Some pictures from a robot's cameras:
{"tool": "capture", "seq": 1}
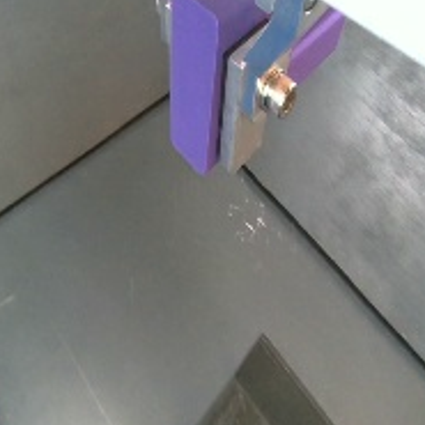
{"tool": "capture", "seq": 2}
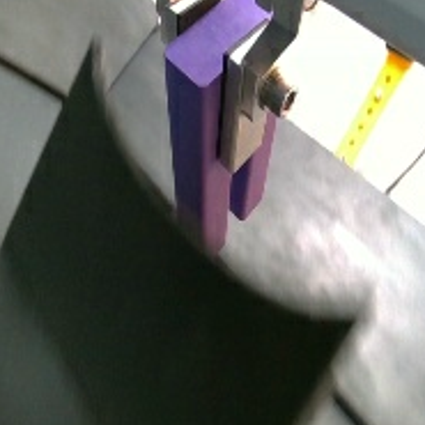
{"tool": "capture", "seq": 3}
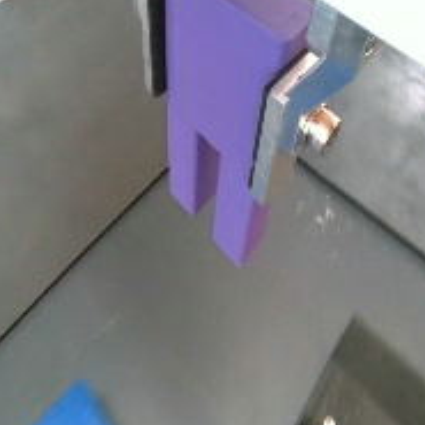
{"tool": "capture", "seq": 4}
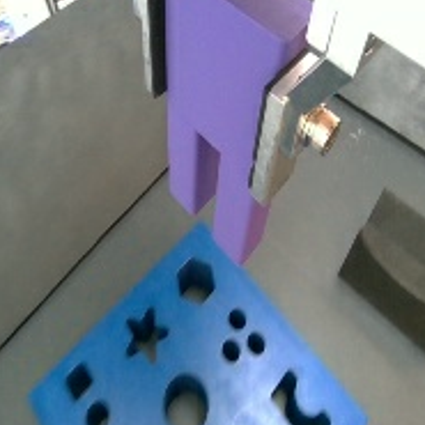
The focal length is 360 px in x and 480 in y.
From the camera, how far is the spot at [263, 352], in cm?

36.7 centimetres

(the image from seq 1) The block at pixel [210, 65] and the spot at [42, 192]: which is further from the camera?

the spot at [42, 192]

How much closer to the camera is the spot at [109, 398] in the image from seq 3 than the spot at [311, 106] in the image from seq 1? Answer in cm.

7.5 centimetres

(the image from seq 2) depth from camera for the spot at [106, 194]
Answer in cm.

12.3 centimetres

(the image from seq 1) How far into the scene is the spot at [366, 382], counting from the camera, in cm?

35.5 centimetres

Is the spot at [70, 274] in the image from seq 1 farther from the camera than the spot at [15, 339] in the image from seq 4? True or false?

false

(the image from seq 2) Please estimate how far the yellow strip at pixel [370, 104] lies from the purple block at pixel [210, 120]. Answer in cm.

43.9 centimetres

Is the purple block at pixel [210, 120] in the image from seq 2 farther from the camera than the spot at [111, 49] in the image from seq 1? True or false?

false

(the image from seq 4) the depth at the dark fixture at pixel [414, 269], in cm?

46.5 centimetres

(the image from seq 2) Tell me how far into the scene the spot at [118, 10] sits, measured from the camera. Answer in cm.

51.4 centimetres

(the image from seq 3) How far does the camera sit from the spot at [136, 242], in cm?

41.2 centimetres

